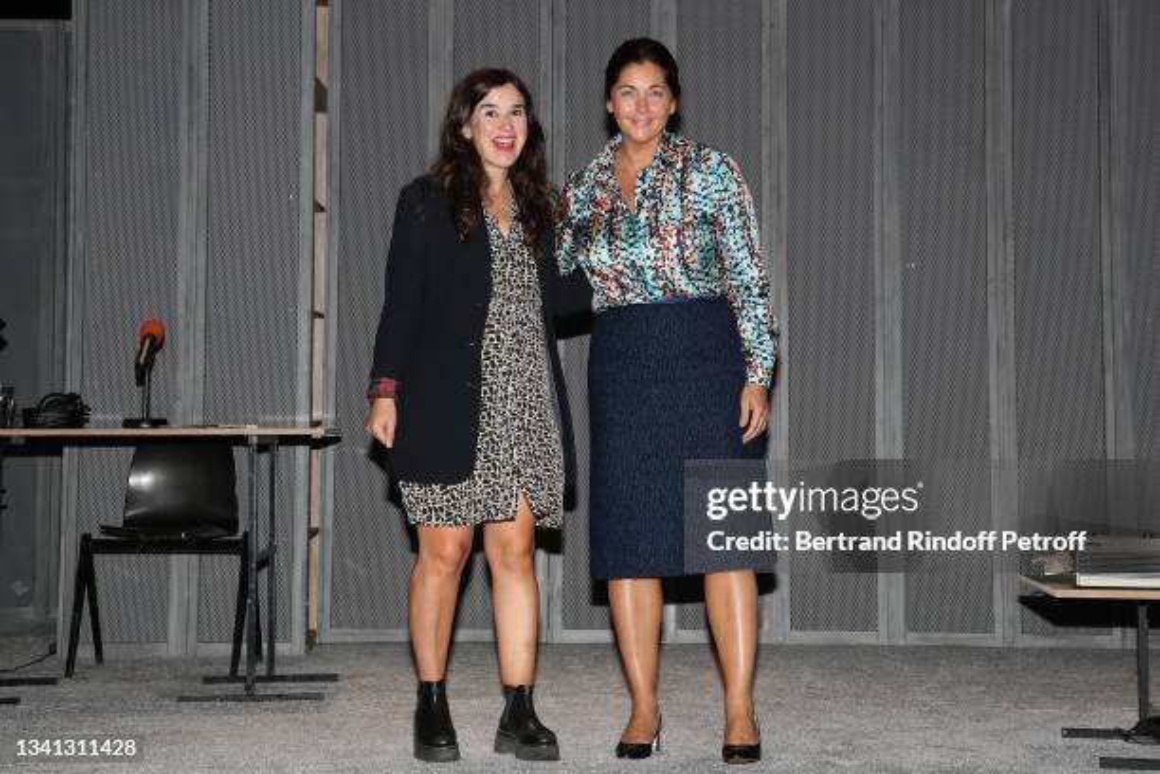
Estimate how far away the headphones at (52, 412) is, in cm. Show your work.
Edge pixels: (22, 409), (91, 409)
Physical span across the view ≈ 23.7 cm
Span in the image = 91 − 22 = 69 px
Focal length ≈ 1240 px
Distance from the camera = focal length × physical span / span in the image = 1240 × 23.7 / 69 = 425.9 cm
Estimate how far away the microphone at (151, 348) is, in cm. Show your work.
Edge pixels: (153, 317), (143, 386)
Physical span across the view ≈ 24.8 cm
Span in the image = √((153 − 143)² + (386 − 317)²) = 70 px
Distance from the camera = focal length × physical span / span in the image = 1240 × 24.8 / 70 = 439.3 cm
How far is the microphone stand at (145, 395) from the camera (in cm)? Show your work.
Edge pixels: (144, 363), (144, 428)
Physical span across the view ≈ 23.4 cm
Span in the image = 428 − 363 = 65 px
Distance from the camera = focal length × physical span / span in the image = 1240 × 23.4 / 65 = 446.4 cm
